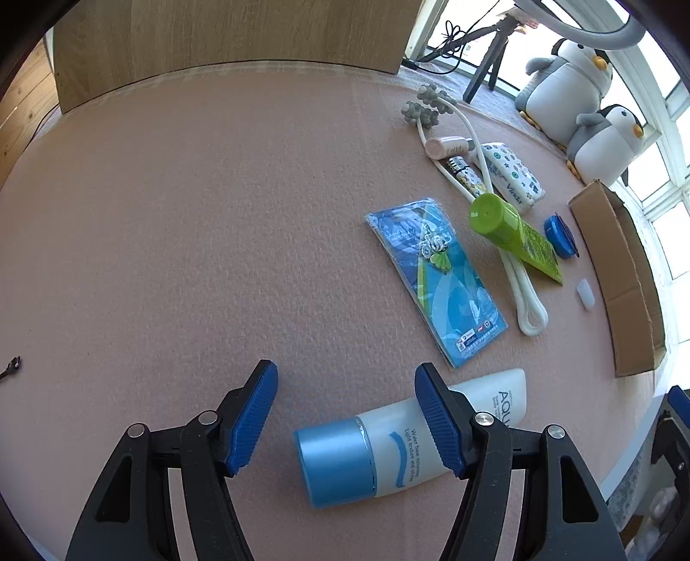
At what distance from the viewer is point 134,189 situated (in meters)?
0.140

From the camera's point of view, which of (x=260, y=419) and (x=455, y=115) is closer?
(x=260, y=419)

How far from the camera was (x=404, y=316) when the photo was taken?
0.152 metres

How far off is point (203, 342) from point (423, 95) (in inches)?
10.24

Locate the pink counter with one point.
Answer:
(193, 237)

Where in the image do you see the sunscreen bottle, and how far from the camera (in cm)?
(388,440), 10.0 cm

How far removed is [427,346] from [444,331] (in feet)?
0.044

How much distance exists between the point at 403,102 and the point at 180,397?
13.30 inches

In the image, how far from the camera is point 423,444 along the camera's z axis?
10.1 centimetres

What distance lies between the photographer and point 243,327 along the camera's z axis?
130 mm

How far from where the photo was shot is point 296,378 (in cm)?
12.8

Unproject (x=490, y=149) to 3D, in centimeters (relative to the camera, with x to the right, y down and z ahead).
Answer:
(13.8, -14.0, 20.0)

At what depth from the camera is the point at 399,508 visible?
11.2cm

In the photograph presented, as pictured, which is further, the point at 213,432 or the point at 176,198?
the point at 176,198

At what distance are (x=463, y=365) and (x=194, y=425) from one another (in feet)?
0.480

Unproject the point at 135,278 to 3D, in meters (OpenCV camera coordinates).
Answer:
(-0.127, -0.009, 0.123)

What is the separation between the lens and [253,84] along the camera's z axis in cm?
20.6

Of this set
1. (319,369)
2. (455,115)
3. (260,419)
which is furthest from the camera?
(455,115)

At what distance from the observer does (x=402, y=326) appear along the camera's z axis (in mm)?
149
